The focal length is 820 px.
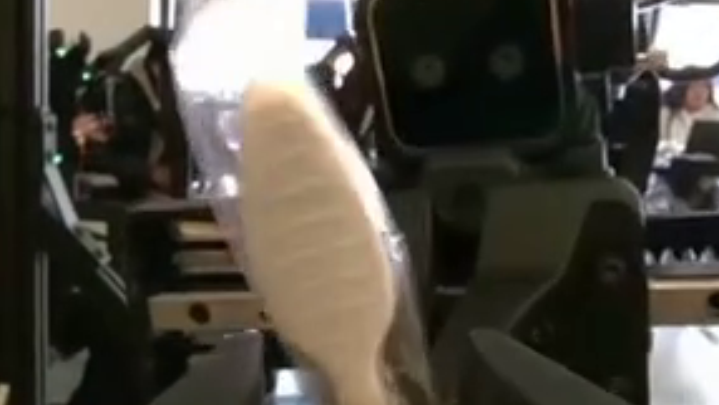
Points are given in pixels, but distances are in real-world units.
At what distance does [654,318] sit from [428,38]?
0.077m

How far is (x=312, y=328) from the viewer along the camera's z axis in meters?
0.105

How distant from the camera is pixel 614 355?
158 millimetres

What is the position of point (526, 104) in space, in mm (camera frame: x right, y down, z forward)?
(37, -22, 188)

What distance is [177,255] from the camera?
0.204m

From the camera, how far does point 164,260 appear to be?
0.674 ft

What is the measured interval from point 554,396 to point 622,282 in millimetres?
80

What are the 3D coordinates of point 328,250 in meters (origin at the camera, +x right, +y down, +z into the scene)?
(-0.004, 0.006, 0.102)

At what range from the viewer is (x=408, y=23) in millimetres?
189

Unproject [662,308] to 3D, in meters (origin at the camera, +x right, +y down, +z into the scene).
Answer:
(0.061, 0.022, 0.170)

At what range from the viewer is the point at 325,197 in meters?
0.099

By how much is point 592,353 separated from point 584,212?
0.090 feet

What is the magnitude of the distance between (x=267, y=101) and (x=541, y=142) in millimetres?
109

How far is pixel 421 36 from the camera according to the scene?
0.620 ft

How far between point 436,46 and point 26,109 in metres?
0.410

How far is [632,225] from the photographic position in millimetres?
162

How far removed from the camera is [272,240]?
100 mm

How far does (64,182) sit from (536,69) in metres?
0.447
